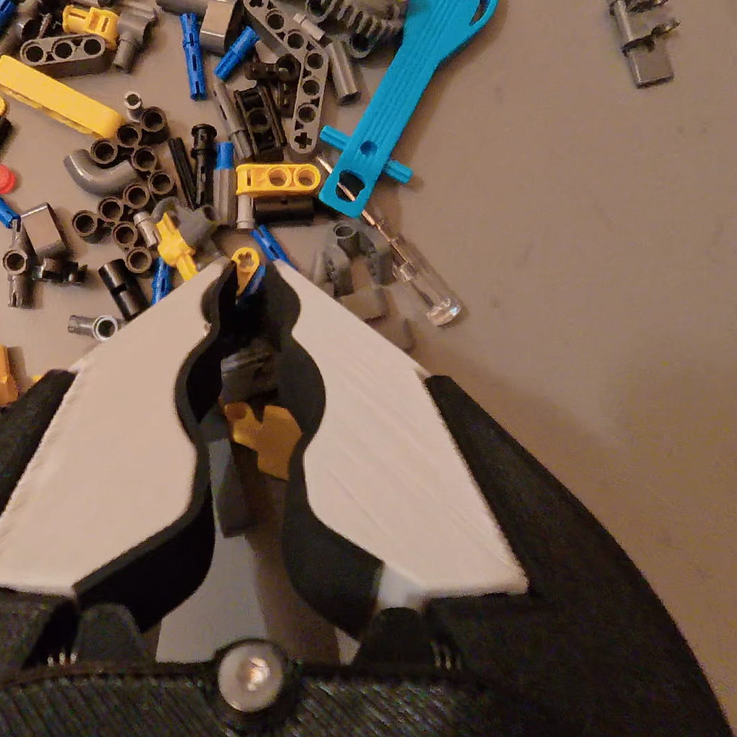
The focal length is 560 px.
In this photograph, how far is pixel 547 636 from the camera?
0.219ft

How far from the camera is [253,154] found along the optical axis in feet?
0.486

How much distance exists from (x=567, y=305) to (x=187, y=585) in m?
0.138

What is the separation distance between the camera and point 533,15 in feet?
0.572

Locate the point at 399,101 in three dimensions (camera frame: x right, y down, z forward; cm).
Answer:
(0.7, -7.5, 15.4)

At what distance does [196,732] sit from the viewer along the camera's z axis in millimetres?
49

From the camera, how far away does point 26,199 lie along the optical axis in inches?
5.45

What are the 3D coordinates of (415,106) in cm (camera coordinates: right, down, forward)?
(1.2, -7.8, 16.6)

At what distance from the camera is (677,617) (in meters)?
0.181

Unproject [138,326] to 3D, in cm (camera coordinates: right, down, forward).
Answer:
(-4.5, -0.8, 10.0)

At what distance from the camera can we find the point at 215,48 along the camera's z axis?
0.147 m

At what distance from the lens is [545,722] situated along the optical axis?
56 millimetres

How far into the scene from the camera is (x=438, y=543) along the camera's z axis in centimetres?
7.3
